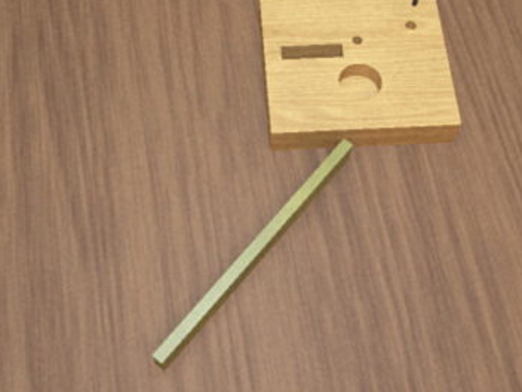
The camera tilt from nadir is 28 degrees.
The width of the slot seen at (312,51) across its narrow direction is 1.5 centimetres.
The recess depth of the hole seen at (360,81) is 1.7 centimetres.
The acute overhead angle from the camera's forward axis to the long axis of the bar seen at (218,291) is 36 degrees.
